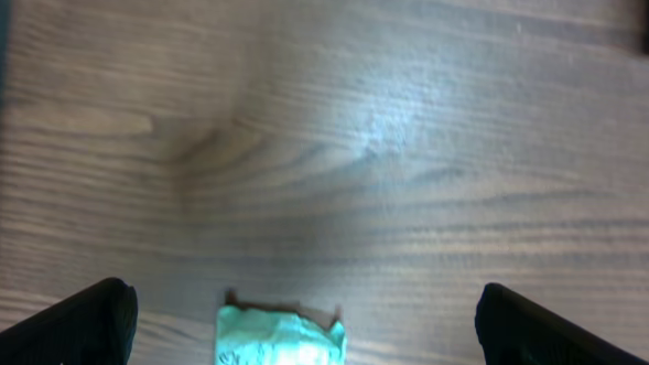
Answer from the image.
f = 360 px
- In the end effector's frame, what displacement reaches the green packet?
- 18 millimeters to the left, then 108 millimeters down, then 73 millimeters forward
